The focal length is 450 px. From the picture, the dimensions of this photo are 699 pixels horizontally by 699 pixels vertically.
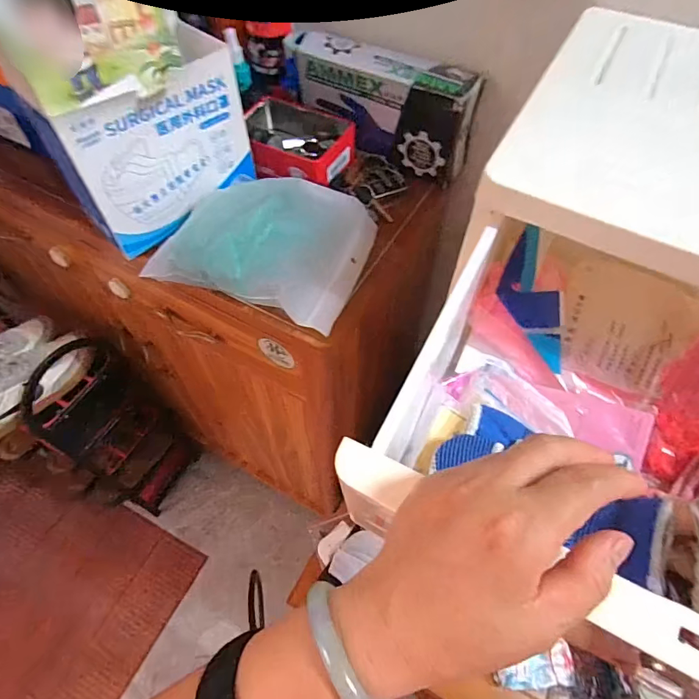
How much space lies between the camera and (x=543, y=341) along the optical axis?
1.225 ft

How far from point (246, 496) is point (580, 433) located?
1.169 metres

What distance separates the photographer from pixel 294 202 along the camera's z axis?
1.584 feet

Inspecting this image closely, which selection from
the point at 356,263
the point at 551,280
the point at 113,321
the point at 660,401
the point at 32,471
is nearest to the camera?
the point at 660,401

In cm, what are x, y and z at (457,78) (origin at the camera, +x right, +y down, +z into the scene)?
(12.8, -32.0, 53.4)

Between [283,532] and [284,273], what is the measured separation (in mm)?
1090

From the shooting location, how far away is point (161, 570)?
1293mm

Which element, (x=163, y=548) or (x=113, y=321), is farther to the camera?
(x=163, y=548)

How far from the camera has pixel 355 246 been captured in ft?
1.680

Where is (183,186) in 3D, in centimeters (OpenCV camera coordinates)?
(-19.8, -19.4, 53.8)

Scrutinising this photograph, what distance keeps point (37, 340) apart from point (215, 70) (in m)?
0.692

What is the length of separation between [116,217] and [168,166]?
0.266ft

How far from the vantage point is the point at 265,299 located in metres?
0.453

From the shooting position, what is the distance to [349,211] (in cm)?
53.3

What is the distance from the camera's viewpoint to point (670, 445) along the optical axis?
0.356 m

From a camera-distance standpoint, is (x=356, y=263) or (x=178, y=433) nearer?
(x=356, y=263)

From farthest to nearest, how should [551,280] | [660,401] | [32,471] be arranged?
[32,471]
[551,280]
[660,401]

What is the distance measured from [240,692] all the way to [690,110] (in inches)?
19.69

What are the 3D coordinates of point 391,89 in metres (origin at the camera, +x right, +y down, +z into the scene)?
(0.052, -0.320, 0.556)

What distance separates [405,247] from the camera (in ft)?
1.868

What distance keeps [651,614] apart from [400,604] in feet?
0.395

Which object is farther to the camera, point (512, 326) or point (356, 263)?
point (356, 263)

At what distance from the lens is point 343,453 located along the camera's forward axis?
0.250 metres
